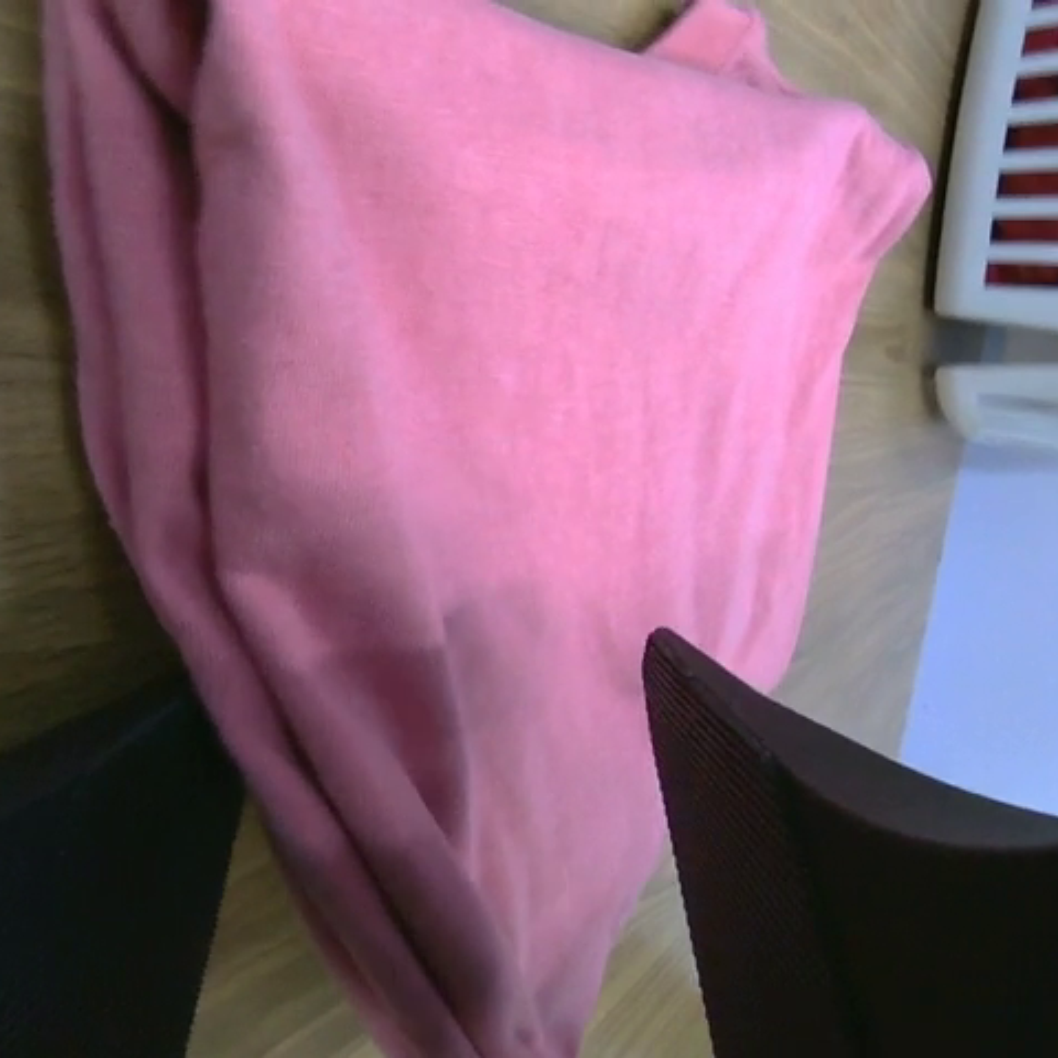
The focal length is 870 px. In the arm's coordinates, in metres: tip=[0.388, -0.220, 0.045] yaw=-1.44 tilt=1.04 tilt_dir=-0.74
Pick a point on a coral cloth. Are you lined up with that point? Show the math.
Coral cloth: at (466, 298)
Spot straight below the gripper: (330, 611)
Gap right in the image: about 0.013 m
Gap up in the image: about 0.058 m
Image right, in the arm's axes = (cos(yaw), sin(yaw)) = (cos(-1.44), sin(-1.44)) = (0.130, -0.991)
Image up, in the arm's axes = (-sin(yaw), cos(yaw)) = (0.991, 0.130)
Move = gap right * image right + gap up * image up = 0.013 * (0.130, -0.991) + 0.058 * (0.991, 0.130) = (0.059, -0.005) m
New position = tip + move = (0.388, -0.220) + (0.059, -0.005) = (0.447, -0.225) m
Length of the move = sqrt(0.059^2 + (-0.005)^2) = 0.059 m
Lined up (within 0.02 m)? 0.059 >= 0.02, so no
